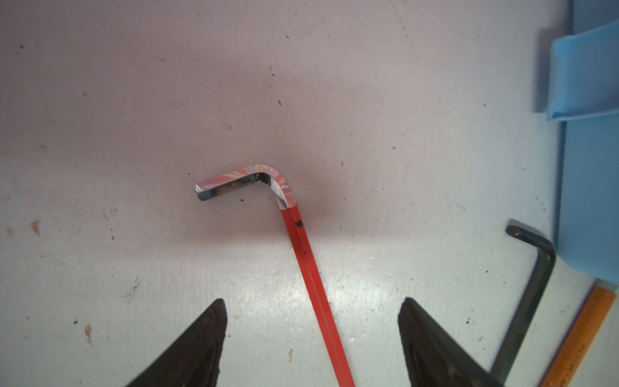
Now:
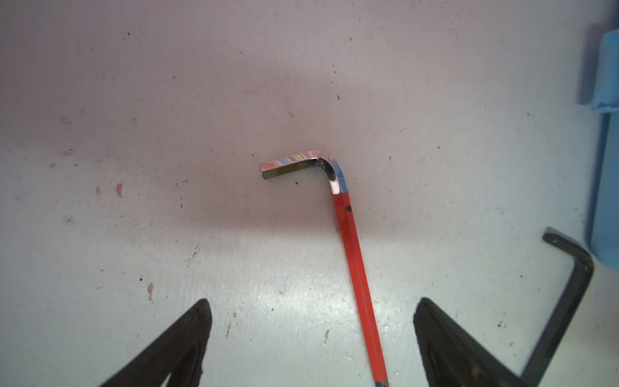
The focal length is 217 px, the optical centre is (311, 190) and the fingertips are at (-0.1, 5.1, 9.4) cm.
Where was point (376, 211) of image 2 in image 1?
[332, 221]
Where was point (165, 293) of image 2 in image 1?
[106, 333]
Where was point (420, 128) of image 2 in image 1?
[372, 129]
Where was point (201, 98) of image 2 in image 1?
[121, 115]
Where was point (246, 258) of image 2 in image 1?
[194, 286]
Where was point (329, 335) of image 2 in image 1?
[293, 354]
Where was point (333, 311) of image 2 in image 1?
[295, 329]
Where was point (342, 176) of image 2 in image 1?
[290, 190]
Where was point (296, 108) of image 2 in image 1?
[233, 118]
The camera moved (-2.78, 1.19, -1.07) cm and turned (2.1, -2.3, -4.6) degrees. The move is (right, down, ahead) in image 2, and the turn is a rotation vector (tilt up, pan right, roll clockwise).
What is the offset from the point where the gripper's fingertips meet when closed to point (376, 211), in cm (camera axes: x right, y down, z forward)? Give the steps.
In image 1: (332, 221)
Lens distortion: small
With the camera's turn undone = (332, 221) rotated by (-2.1, 2.3, 4.6) degrees = (338, 231)
Parallax in x = 338 - 376 = -38 px
Pixels from centre = 338 - 311 = 27 px
Depth = (focal length * move right - pixels from centre * move ahead) / parallax = (217 * (-2.78) - 27 * (-1.07)) / (-38) = (-603.26 - (-28.89)) / (-38) = -574.37 / (-38) = 15.1 cm
Right of the camera = (x - centre x) * depth / focal length = (376 - 311) * 15.1 / 217 = 4.5 cm
Down from the camera = (y - centre y) * depth / focal length = (211 - 190) * 15.1 / 217 = 1.5 cm
From the fingertips = (right, down, depth) - fingertips = (4.5, 1.5, 15.1) - (-0.1, 5.1, 9.4) = (4.6, -3.6, 5.7) cm
Between the fingers? no
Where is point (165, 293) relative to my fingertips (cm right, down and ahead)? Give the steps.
In image 1: (106, 333)
Lens distortion: small
With the camera's turn undone = (106, 333) rotated by (-2.1, 2.3, 4.6) degrees = (107, 323)
Parallax in x = 107 - 165 = -58 px
Pixels from centre = 107 - 311 = -204 px
Depth = (focal length * move right - pixels from centre * move ahead) / parallax = (217 * (-2.78) - (-204) * (-1.07)) / (-58) = (-603.26 - 218.28) / (-58) = -821.54 / (-58) = 14.2 cm
Right of the camera: about -9.6 cm
Down from the camera: about 6.3 cm
From the fingertips = (right, down, depth) - fingertips = (-9.6, 6.3, 14.2) - (-0.1, 5.1, 9.4) = (-9.5, 1.2, 4.8) cm
Between the fingers? no
